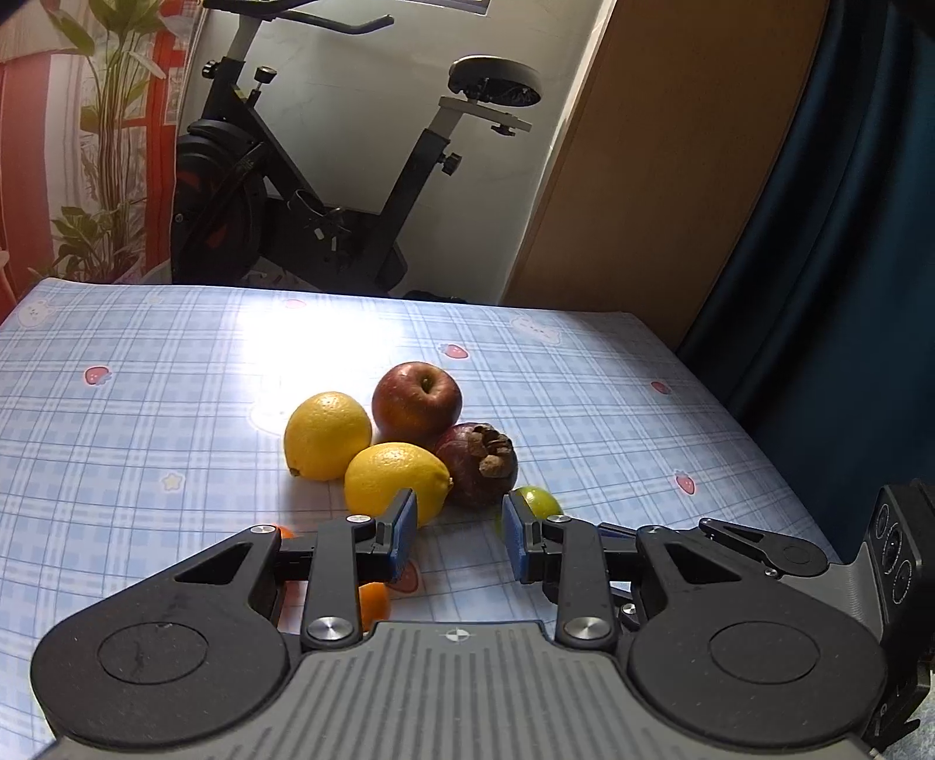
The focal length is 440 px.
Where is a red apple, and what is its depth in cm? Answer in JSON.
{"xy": [416, 399], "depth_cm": 30.1}
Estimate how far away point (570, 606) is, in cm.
6.7
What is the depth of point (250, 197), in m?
0.933
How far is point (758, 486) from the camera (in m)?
0.419
